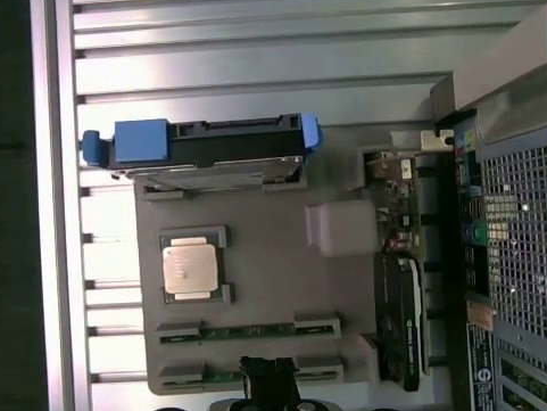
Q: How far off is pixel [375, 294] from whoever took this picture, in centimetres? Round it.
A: Estimated at 35 cm.
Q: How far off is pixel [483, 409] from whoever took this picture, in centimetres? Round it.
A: Estimated at 36 cm.
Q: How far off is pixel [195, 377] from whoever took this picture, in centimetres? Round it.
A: Estimated at 35 cm.
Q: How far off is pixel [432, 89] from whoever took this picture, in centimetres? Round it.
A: Estimated at 37 cm.
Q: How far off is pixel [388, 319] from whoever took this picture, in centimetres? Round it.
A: Estimated at 33 cm.
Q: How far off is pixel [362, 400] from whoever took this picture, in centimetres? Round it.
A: Estimated at 38 cm.
